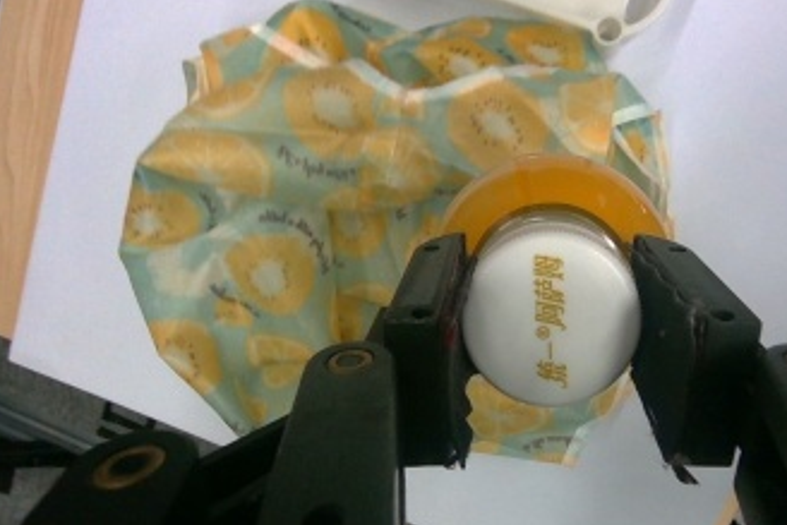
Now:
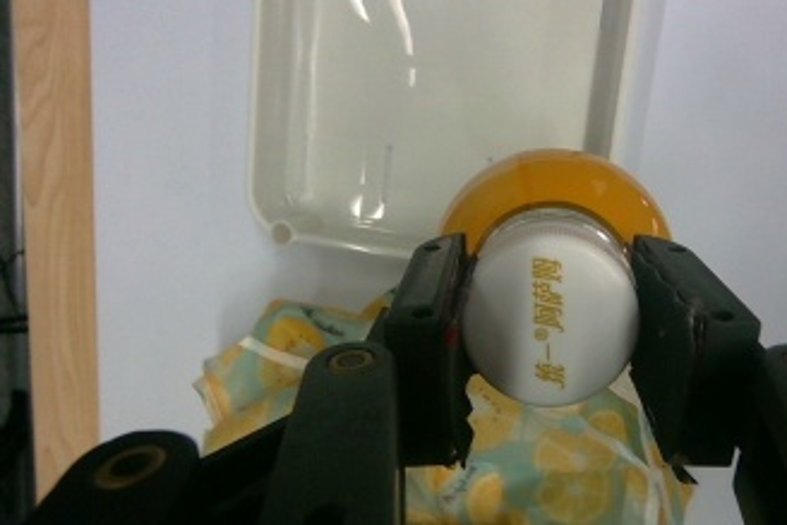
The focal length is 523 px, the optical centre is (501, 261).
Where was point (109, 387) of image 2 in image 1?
[75, 99]
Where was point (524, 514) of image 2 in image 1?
hidden
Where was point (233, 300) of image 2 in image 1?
[243, 25]
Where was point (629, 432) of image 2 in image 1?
hidden
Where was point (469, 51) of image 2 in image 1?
out of view
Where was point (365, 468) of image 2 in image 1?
on the gripper
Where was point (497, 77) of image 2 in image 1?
out of view
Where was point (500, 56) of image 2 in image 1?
out of view
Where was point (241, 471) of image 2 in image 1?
on the gripper
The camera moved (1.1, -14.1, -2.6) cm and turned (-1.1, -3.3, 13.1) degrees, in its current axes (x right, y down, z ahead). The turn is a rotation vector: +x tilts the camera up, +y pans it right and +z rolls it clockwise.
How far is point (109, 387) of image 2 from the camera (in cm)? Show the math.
In image 1: (75, 99)
Lens distortion: small
With the camera's turn undone = (75, 99) rotated by (1.1, 3.3, -13.1) degrees = (96, 189)
Shift in y = 189 - 387 = -198 px
Pixels from centre = 189 - 261 = -72 px
Depth = (focal length · move down - pixels from centre · move ahead) / shift = (523 · (-14.1) - (-72) · (-2.6)) / (-198) = (-7374.3 - 187.2) / (-198) = -7561.5 / (-198) = 38.2 cm
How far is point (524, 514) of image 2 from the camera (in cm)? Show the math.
In image 1: hidden, so can't triangulate
Depth by eye ≈ 32.3 cm
